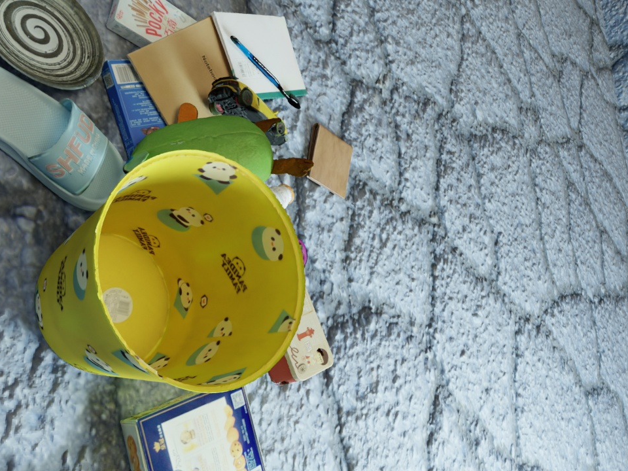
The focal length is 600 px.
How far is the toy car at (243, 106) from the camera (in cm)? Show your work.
Opposite edges: (209, 92), (287, 133)
Real size ~ 13.6 cm
Apparent size = sqrt((287 - 209)**2 + (133 - 92)**2) = 88 px
Depth = focal length * real size / apparent size = 600 * 13.6 / 88 = 92.7 cm
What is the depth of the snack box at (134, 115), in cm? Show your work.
Opposite edges: (105, 61), (133, 150)
Real size ~ 13.3 cm
Apparent size = sqrt((133 - 105)**2 + (150 - 61)**2) = 93 px
Depth = focal length * real size / apparent size = 600 * 13.3 / 93 = 85.8 cm
